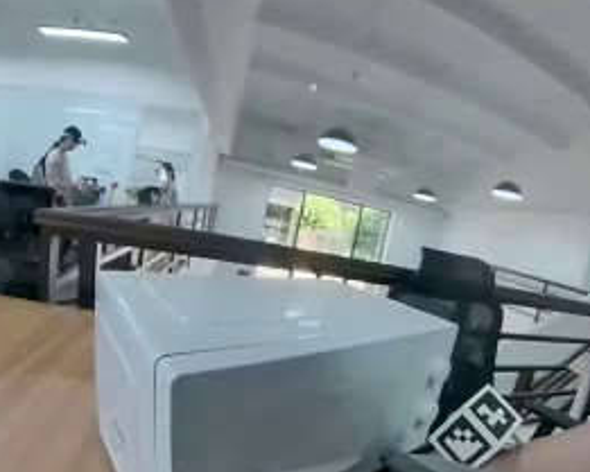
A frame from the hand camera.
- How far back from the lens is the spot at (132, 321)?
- 309 mm
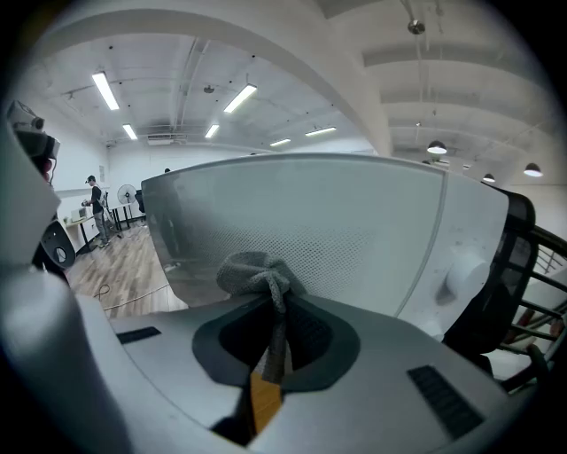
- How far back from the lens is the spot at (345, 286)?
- 108 mm
